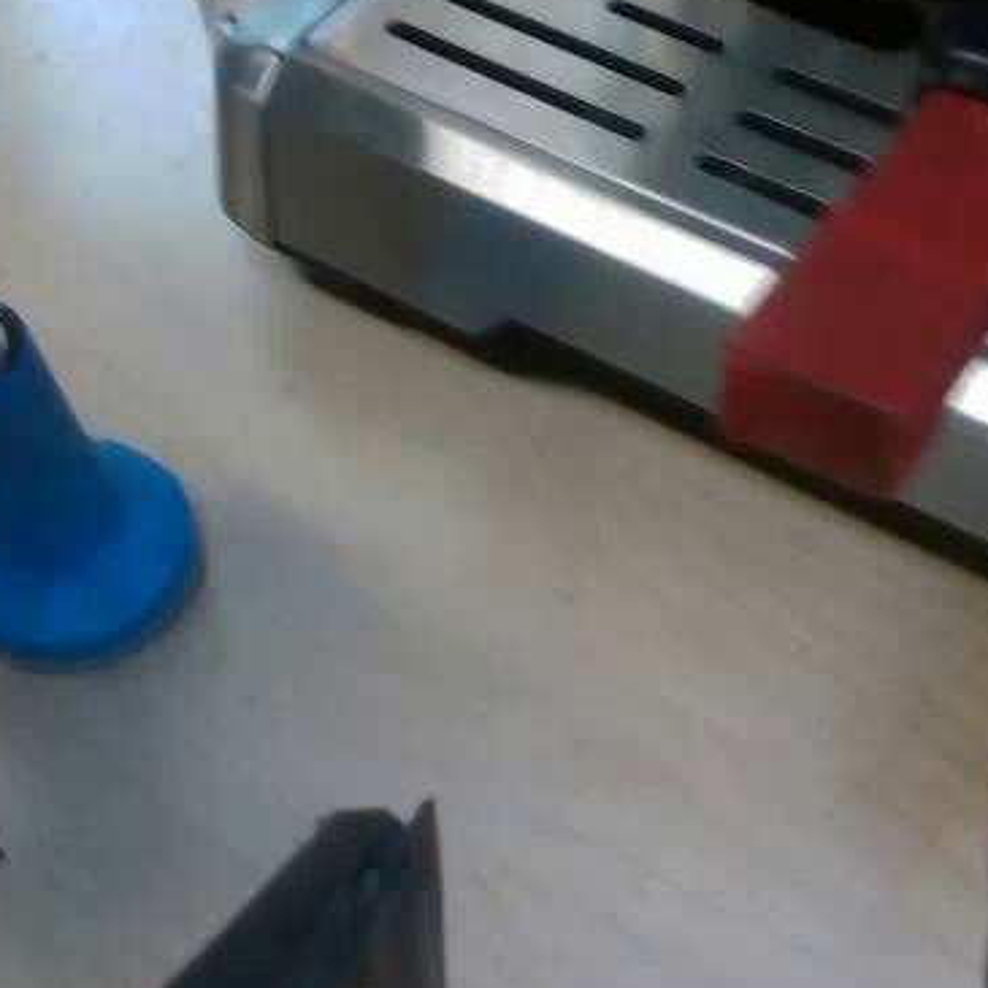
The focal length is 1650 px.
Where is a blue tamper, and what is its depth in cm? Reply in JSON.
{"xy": [39, 515], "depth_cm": 31.6}
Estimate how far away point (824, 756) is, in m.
0.32
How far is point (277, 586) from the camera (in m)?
0.35
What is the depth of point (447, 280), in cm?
35.7
